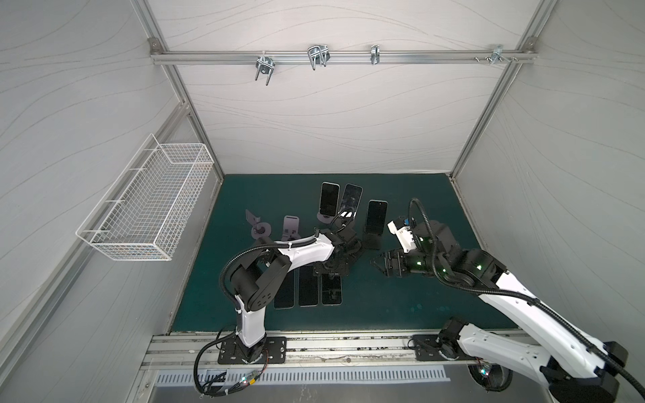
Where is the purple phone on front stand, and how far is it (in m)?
(308, 284), 0.870 m
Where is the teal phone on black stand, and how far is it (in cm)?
(377, 211), 92.2 cm
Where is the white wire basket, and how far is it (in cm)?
(142, 215), 68.9 cm
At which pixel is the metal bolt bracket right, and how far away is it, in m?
(497, 53), 0.782 m
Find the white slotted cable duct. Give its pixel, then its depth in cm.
(178, 379), 70.5 cm
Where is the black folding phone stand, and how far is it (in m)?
(349, 259), 0.919 m
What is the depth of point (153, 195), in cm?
73.7
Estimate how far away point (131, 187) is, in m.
0.665
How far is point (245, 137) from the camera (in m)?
1.092
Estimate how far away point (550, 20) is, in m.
0.747
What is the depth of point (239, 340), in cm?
63.4
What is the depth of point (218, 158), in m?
1.183
